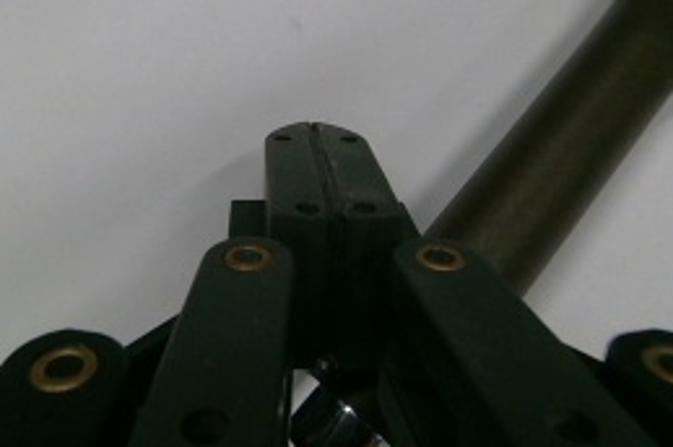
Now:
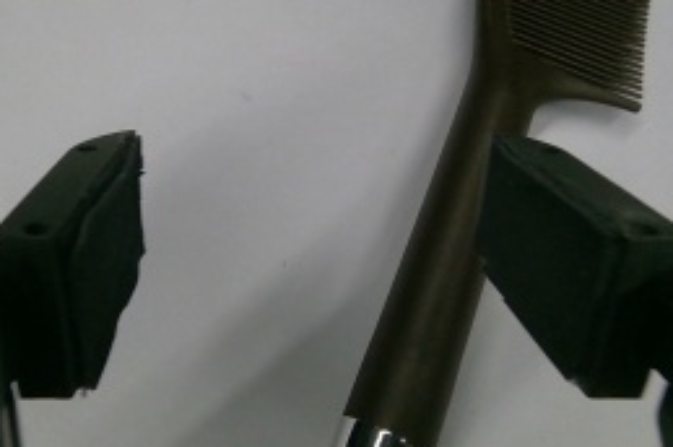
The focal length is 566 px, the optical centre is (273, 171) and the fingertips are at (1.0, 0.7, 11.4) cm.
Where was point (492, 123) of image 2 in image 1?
[621, 70]
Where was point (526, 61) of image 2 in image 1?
out of view
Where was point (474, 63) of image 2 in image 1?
out of view
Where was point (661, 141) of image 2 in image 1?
out of view
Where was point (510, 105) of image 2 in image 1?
[654, 53]
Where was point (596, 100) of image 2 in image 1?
out of view
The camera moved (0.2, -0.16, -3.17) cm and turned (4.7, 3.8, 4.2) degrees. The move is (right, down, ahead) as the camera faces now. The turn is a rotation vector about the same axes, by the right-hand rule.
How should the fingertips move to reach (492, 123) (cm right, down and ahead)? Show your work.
Match in image 1: (621, 70)
Lens distortion: small
With the camera's turn undone = (621, 70) rotated by (-4.7, -3.8, -4.2) degrees = (561, 98)
Shift in x = 561 - 492 = 69 px
Pixels from centre = 561 - 273 = 288 px
Depth = (focal length * move right - pixels from centre * move ahead) / shift = (566 * 0.2 - 288 * (-3.17)) / 69 = (113.2 - (-912.96)) / 69 = 1026.16 / 69 = 14.9 cm
Right of the camera = (x - centre x) * depth / focal length = (492 - 273) * 14.9 / 566 = 5.8 cm
Down from the camera = (y - centre y) * depth / focal length = (123 - 171) * 14.9 / 566 = -1.3 cm
From the fingertips = (right, down, depth) - fingertips = (5.8, -1.3, 14.9) - (1.0, 0.7, 11.4) = (4.8, -2.0, 3.5) cm
Between the fingers? no
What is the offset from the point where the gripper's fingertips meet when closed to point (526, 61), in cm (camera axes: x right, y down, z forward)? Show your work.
Match in image 1: out of view, so can't triangulate
Depth ≈ 15.3 cm
Right of the camera = (x - centre x) * depth / focal length = (526 - 273) * 15.3 / 566 = 6.8 cm
Down from the camera = (y - centre y) * depth / focal length = (61 - 171) * 15.3 / 566 = -3.0 cm
From the fingertips = (right, down, depth) - fingertips = (6.8, -3.0, 15.3) - (1.0, 0.7, 11.4) = (5.8, -3.7, 3.9) cm
Between the fingers? no
